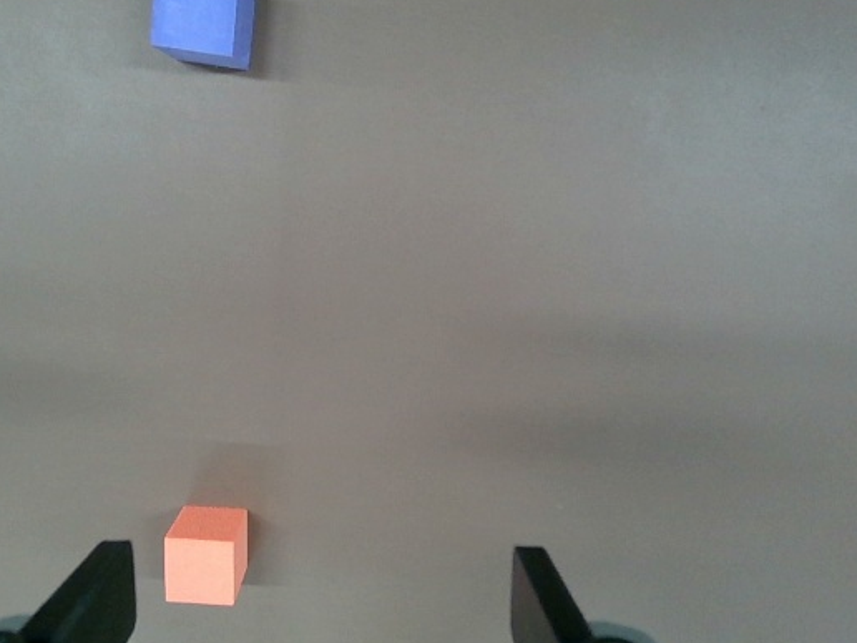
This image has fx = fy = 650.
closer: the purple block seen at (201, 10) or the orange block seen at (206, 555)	the purple block
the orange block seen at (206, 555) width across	0.072 m
